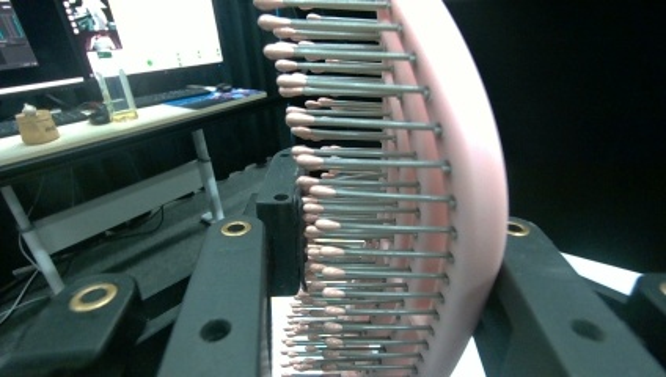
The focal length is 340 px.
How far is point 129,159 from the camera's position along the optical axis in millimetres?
1706

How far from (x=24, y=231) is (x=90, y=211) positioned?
0.238 metres

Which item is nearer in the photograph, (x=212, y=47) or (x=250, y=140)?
(x=212, y=47)

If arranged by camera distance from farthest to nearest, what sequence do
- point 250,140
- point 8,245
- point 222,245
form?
1. point 250,140
2. point 8,245
3. point 222,245

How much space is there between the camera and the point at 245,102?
125.7 centimetres

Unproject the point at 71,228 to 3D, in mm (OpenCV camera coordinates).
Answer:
(-1083, 164, 1400)

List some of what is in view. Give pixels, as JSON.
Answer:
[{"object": "brush", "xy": [440, 195]}]

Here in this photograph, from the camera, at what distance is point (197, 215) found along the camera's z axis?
6.694 feet

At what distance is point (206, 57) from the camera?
64.90 inches

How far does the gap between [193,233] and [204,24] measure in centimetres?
106.6

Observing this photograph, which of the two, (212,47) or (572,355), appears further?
(212,47)

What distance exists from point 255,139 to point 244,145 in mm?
103

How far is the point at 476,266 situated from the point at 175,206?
2349 millimetres

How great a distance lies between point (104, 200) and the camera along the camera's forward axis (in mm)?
1476

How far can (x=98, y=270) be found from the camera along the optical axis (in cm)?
161.7

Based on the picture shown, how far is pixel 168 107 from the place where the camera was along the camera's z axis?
1.282m

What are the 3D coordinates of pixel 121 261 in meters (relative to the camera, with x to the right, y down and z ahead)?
(-1.043, 0.359, 1.673)

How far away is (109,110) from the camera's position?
1127 millimetres
